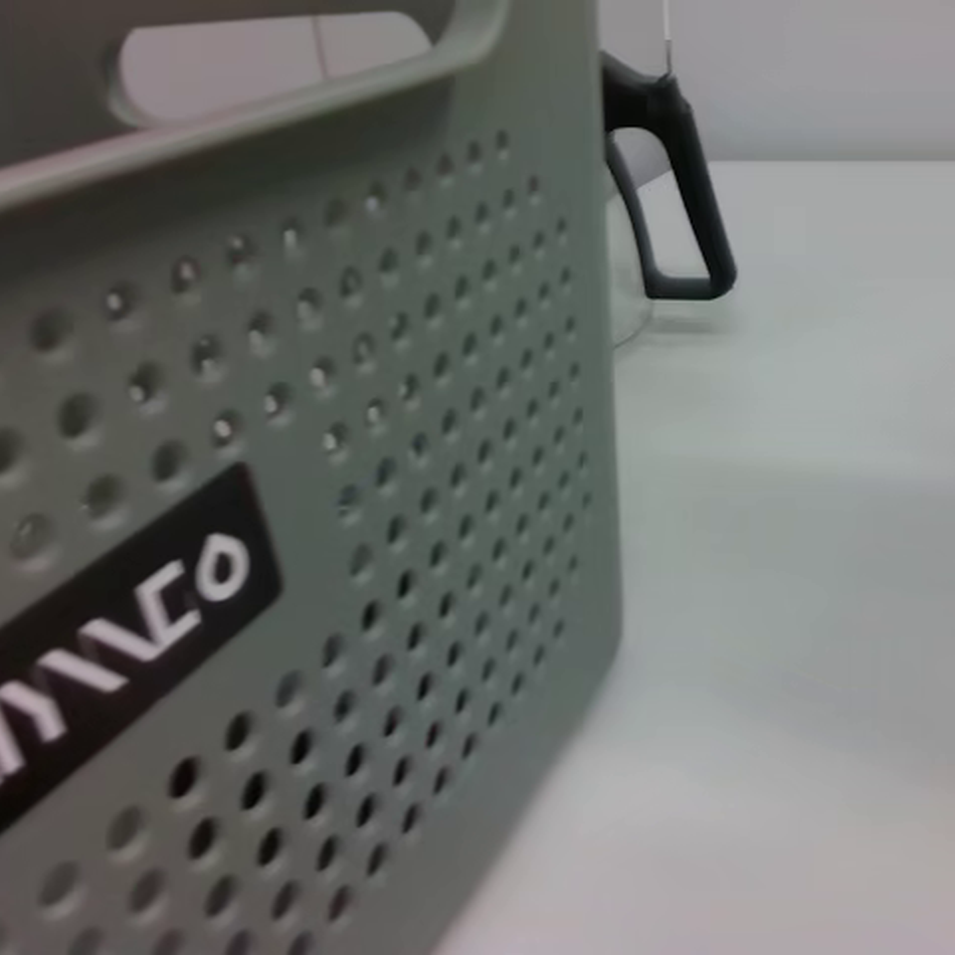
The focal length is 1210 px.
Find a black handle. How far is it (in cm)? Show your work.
Position in the image: (643, 100)
Edges: (630, 67), (695, 299)
Span in the image = √((695 − 630)² + (299 − 67)²) = 241 px
Physical span ≈ 9.8 cm
Distance = focal length × physical span / span in the image = 1210 × 9.8 / 241 = 49.2 cm
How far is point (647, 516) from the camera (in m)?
0.387
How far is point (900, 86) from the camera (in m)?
0.795
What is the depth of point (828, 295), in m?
0.566
